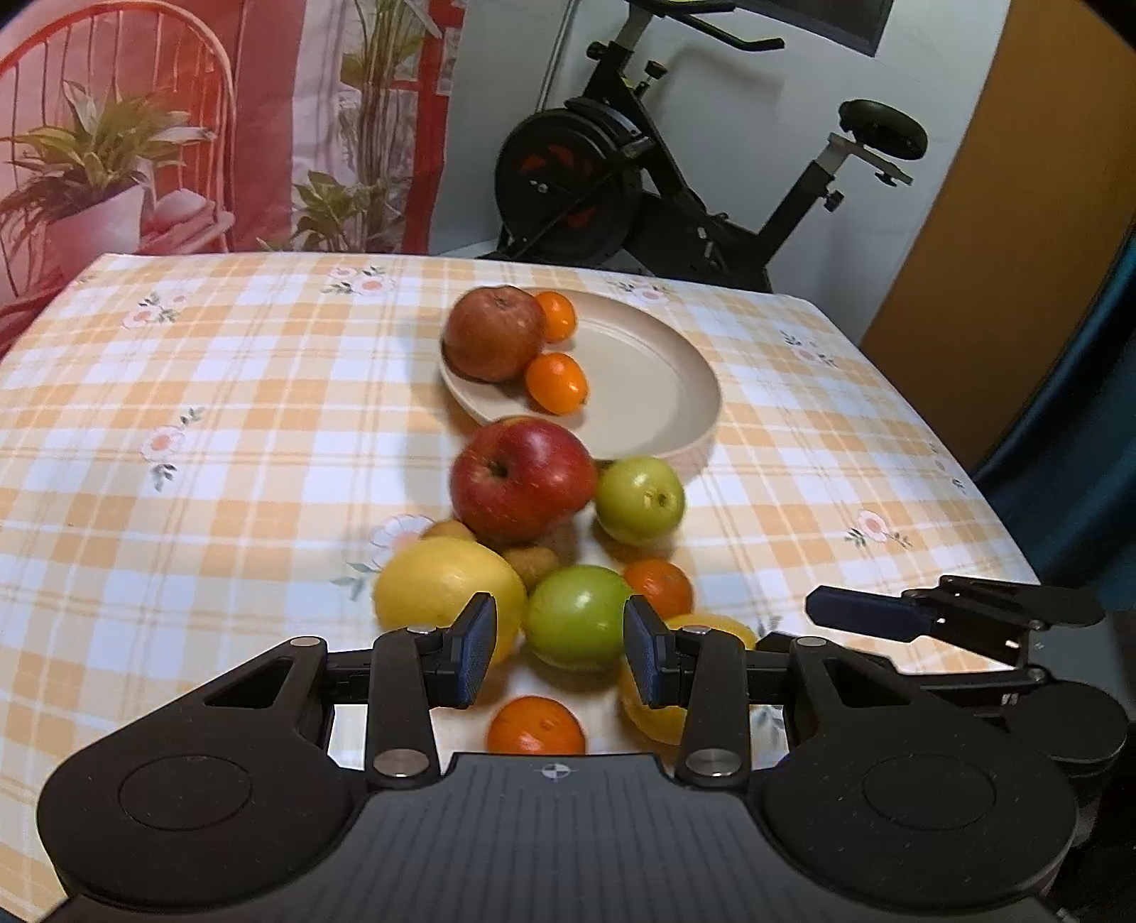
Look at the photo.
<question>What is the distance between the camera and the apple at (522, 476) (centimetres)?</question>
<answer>23.2 centimeters</answer>
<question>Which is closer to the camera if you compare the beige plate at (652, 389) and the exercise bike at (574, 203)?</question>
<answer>the beige plate</answer>
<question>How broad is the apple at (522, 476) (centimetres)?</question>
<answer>6.6 centimeters</answer>
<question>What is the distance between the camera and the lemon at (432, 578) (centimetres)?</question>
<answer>18.8 centimeters</answer>
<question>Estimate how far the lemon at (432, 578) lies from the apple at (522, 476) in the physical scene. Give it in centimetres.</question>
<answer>6.5 centimeters</answer>
